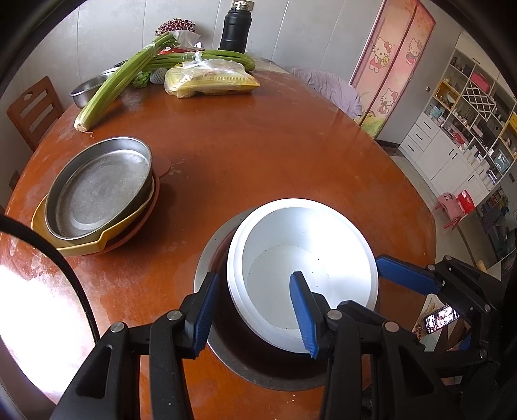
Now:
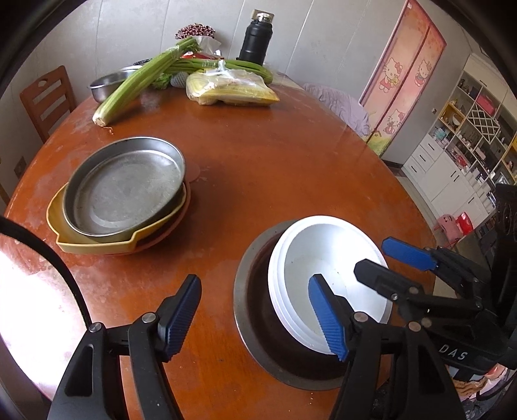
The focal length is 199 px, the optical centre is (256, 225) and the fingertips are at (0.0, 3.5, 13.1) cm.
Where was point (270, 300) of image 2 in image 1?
[230, 294]
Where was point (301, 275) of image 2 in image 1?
[274, 264]
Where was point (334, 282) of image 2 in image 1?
[315, 270]
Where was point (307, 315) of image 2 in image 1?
[274, 311]
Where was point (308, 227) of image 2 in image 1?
[274, 212]
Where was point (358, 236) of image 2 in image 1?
[334, 218]
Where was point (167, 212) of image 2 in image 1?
[134, 209]
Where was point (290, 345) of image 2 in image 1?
[256, 342]
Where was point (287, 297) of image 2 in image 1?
[244, 291]
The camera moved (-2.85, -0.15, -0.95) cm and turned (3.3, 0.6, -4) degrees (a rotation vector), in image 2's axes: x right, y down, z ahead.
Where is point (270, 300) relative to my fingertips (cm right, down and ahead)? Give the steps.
In image 1: (230, 294)
Lens distortion: small
Corrected for the turn = (230, 294) rotated by (-3.3, -0.6, 4) degrees = (222, 305)
Disparity in x = 222 - 270 = -48 px
Pixels from centre = 222 - 256 = -34 px
Depth = (focal length * move right - pixels from centre * move ahead) / disparity = (199 * (-2.85) - (-34) * (-0.95)) / (-48) = (-567.15 - 32.3) / (-48) = -599.45 / (-48) = 12.5 cm
Right of the camera ~ 1.0 cm
Down from the camera ~ 4.9 cm
From the fingertips = (right, down, depth) - fingertips = (1.0, 4.9, 12.5) - (0.0, 3.5, 13.1) = (1.0, 1.4, -0.6) cm
Is that point where the fingertips would close? maybe
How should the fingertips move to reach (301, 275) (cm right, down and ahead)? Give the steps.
In image 1: (274, 264)
Lens distortion: small
Corrected for the turn = (274, 264) rotated by (-3.3, -0.6, 4) degrees = (269, 277)
Disparity in x = 269 - 301 = -32 px
Pixels from centre = 269 - 256 = 13 px
Depth = (focal length * move right - pixels from centre * move ahead) / disparity = (199 * (-2.85) - 13 * (-0.95)) / (-32) = (-567.15 - (-12.35)) / (-32) = -554.8 / (-32) = 17.3 cm
Right of the camera ~ 4.1 cm
Down from the camera ~ 4.5 cm
From the fingertips = (right, down, depth) - fingertips = (4.1, 4.5, 17.3) - (0.0, 3.5, 13.1) = (4.1, 1.0, 4.2) cm
Is that point where the fingertips would close? no
